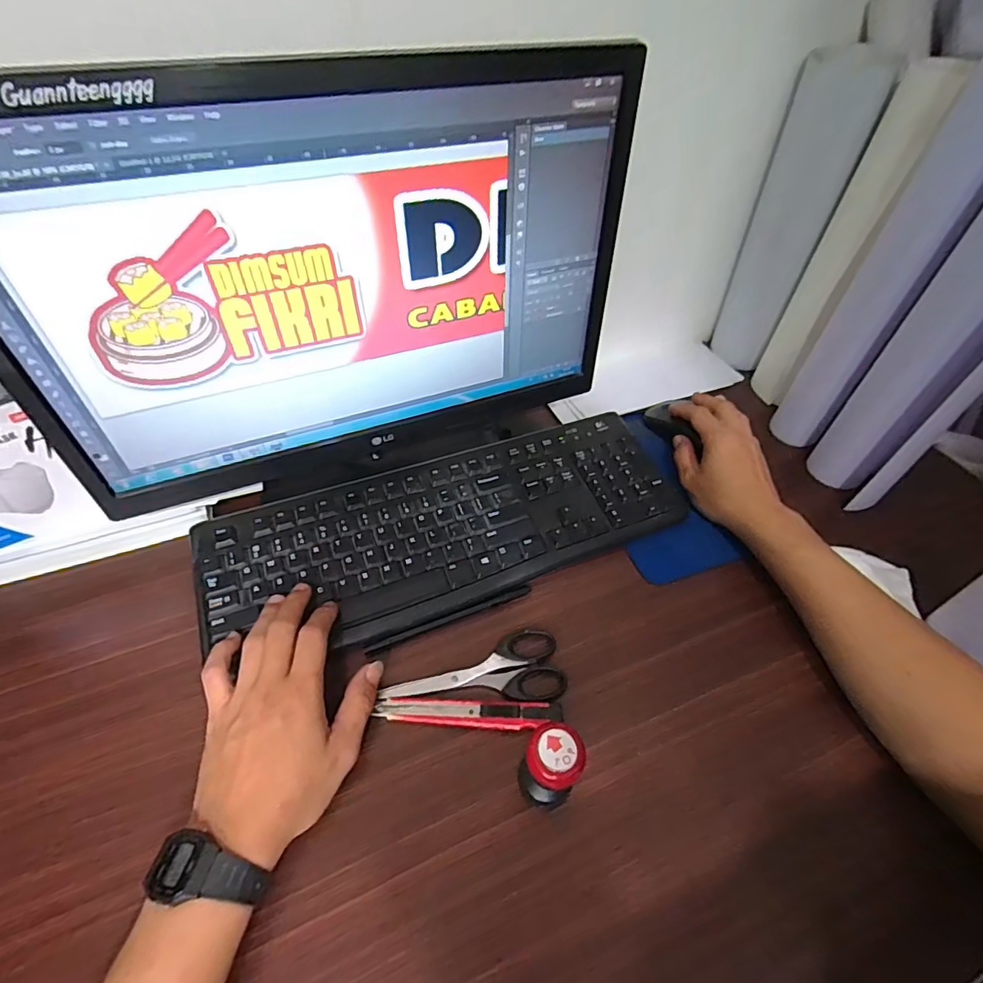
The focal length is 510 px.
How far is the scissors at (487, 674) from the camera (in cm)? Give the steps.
Opposite edges: (379, 691), (564, 693)
Actual size parallel to the image plane ~ 14.4 cm
Apparent size = sqrt((564 - 379)**2 + (693 - 691)**2) = 185 px
Distance = focal length * actual size / apparent size = 510 * 14.4 / 185 = 39.7 cm
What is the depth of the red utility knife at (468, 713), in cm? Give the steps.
Opposite edges: (373, 711), (563, 719)
Actual size parallel to the image plane ~ 14.0 cm
Apparent size = sqrt((563 - 373)**2 + (719 - 711)**2) = 190 px
Distance = focal length * actual size / apparent size = 510 * 14.0 / 190 = 37.6 cm
